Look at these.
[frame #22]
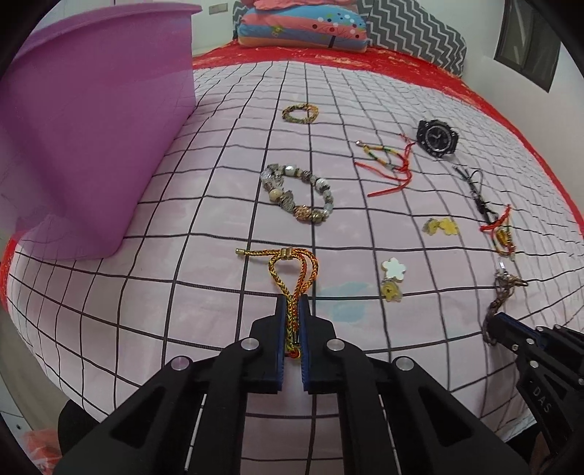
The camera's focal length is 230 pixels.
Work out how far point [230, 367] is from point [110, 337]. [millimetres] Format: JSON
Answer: {"value_mm": 125}
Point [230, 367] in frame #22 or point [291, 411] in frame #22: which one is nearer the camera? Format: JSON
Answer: {"value": "point [230, 367] in frame #22"}
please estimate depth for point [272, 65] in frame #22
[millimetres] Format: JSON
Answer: {"value_mm": 457}
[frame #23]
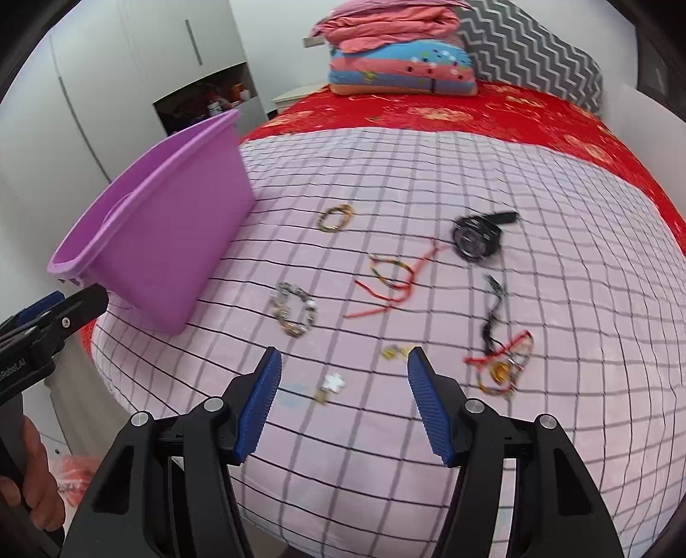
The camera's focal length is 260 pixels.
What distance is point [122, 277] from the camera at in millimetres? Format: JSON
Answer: {"value_mm": 205}
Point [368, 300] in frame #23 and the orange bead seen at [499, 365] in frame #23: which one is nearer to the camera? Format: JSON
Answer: {"value": "orange bead seen at [499, 365] in frame #23"}
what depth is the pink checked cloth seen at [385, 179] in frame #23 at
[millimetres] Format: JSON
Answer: {"value_mm": 439}
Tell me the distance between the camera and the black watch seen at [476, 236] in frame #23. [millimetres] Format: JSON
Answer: {"value_mm": 287}
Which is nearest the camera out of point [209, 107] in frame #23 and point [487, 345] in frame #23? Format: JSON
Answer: {"value": "point [487, 345] in frame #23"}
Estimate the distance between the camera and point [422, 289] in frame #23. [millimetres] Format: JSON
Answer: {"value_mm": 297}
